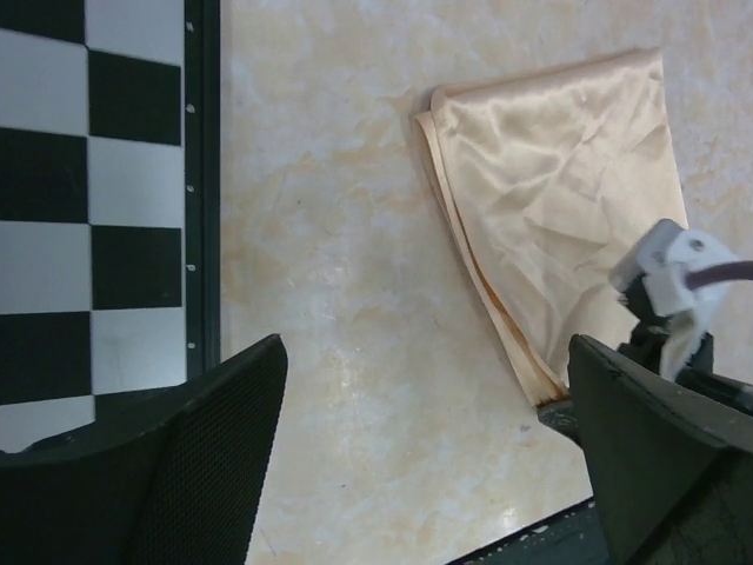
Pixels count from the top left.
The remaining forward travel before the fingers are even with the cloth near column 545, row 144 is 9.3 in.
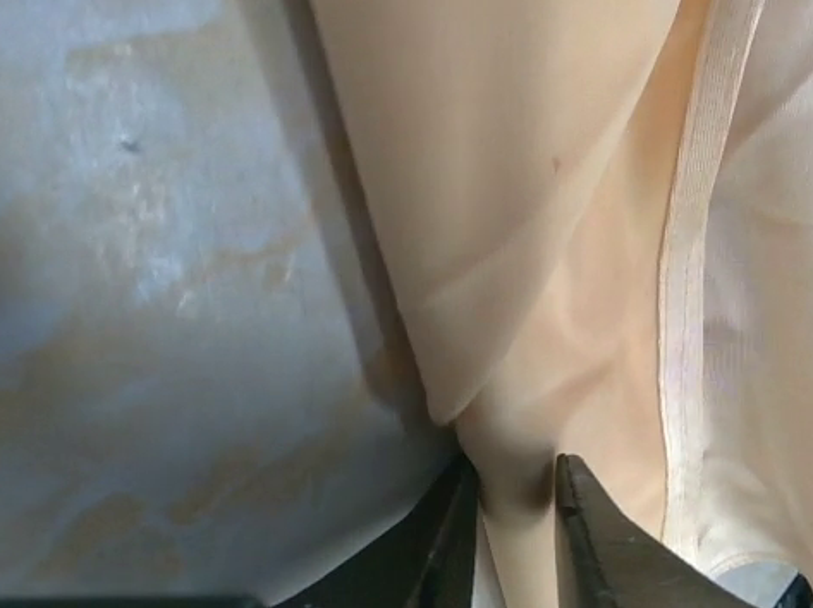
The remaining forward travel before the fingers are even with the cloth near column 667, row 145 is 2.1 in.
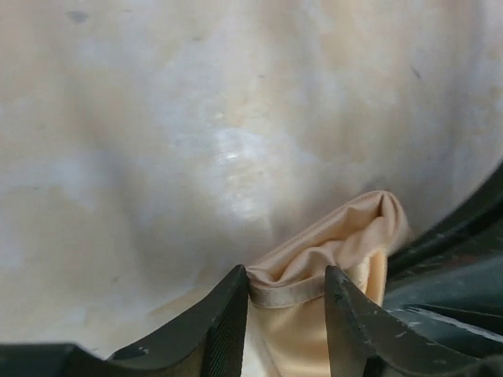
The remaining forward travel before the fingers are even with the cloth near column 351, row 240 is 0.5 in.
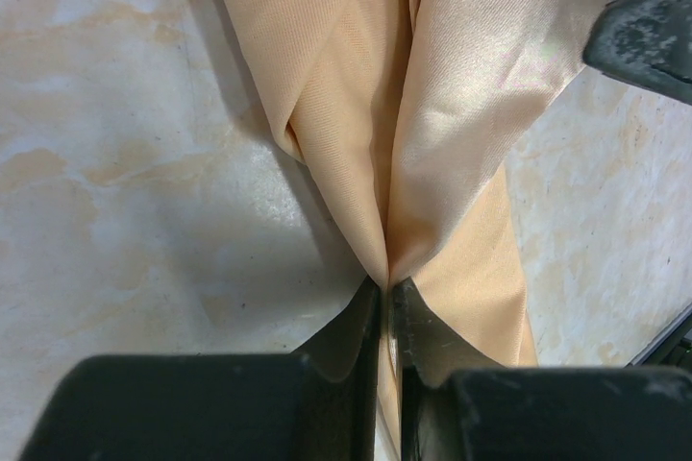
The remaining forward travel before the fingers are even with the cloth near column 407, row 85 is 1.3 in.
